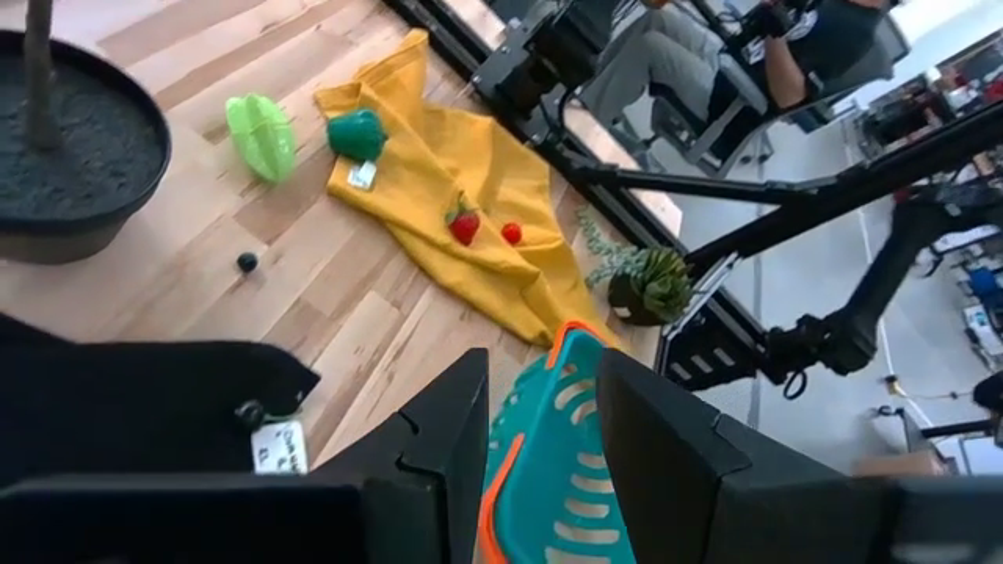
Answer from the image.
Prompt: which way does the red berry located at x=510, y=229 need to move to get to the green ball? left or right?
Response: Left.

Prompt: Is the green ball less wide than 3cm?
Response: No.

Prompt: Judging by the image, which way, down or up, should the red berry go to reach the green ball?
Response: Up.

